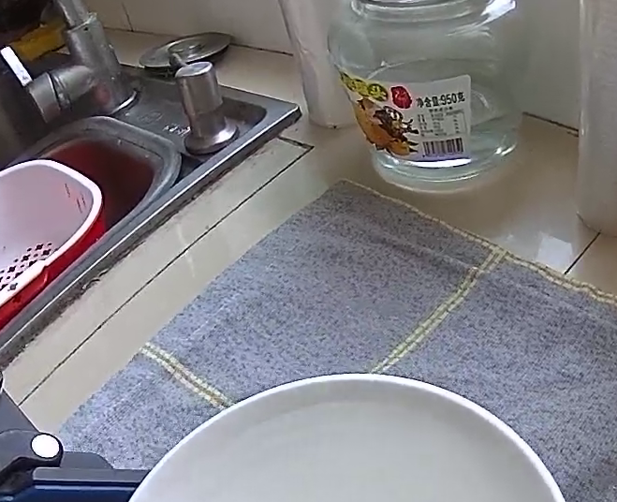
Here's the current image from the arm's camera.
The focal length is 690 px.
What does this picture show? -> It shows a kitchen counter beside a sink, with a grey cloth, a white dish and a labelled glass jar on it.
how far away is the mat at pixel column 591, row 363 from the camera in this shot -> About 29.6 cm
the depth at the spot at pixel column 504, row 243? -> About 37.3 cm
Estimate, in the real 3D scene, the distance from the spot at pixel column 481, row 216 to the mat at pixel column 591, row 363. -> About 12.4 cm
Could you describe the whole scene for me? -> This is a tiled kitchen counter with a metal sink on the left, where a red and white basket with small holes is sitting. A grey cloth with yellow stripes is spread over the counter, with a round white dish at the front and a clear glass jar with a colourful label behind it. Part of a dark gripper shows in the bottom left corner.
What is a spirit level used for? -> It is used to check whether a surface is perfectly horizontal or vertical.
